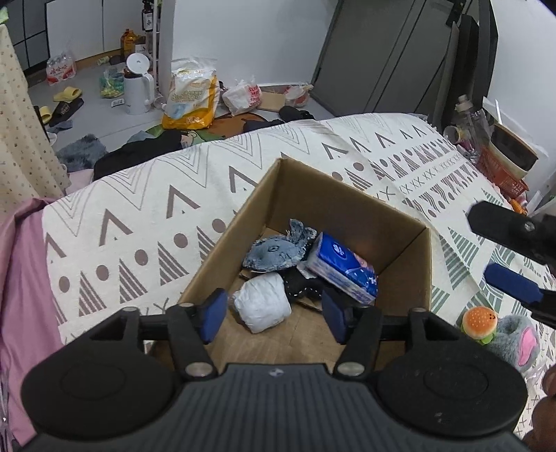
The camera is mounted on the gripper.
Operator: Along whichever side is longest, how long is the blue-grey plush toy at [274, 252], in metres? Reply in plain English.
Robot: The estimate for the length of the blue-grey plush toy at [274, 252] is 0.070 m.
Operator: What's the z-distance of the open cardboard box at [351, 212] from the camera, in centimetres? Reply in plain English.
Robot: The open cardboard box at [351, 212] is at a depth of 22.9 cm.
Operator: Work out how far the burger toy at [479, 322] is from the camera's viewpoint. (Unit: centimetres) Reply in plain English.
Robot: Relative to the camera, the burger toy at [479, 322] sits at a depth of 21.8 cm.
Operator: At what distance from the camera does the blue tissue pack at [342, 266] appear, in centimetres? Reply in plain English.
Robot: The z-distance from the camera to the blue tissue pack at [342, 266] is 22.3 cm.
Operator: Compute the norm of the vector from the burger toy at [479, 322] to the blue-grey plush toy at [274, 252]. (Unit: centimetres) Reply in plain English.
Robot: Straight-line distance, the burger toy at [479, 322] to the blue-grey plush toy at [274, 252]: 25.5 cm.
